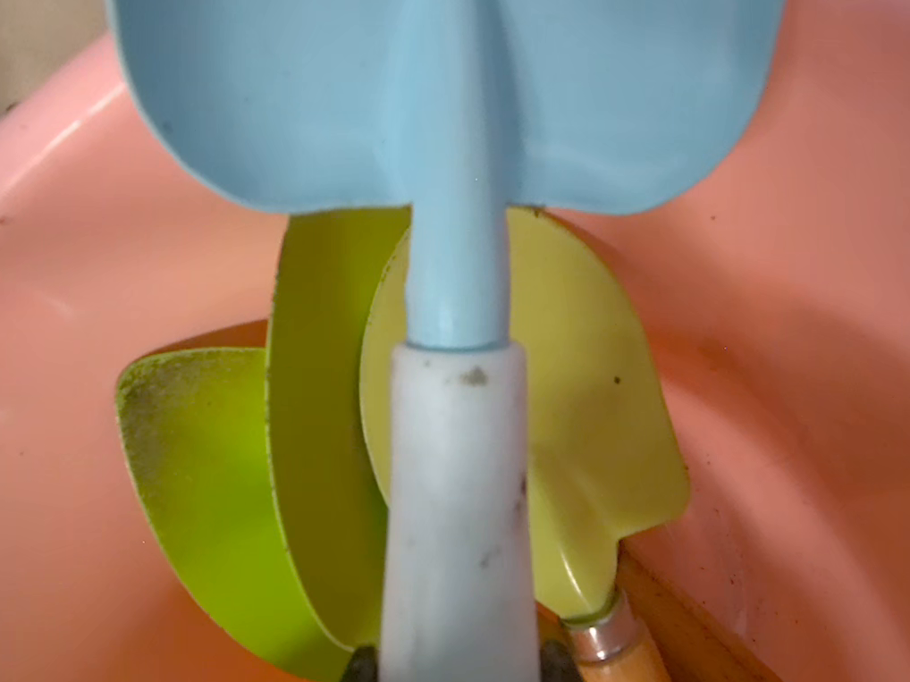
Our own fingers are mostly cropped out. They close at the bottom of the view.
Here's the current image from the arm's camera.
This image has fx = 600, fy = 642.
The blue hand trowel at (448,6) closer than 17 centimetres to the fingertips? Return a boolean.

true

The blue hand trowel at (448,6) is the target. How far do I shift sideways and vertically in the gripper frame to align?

left 0.1 centimetres, up 8.9 centimetres

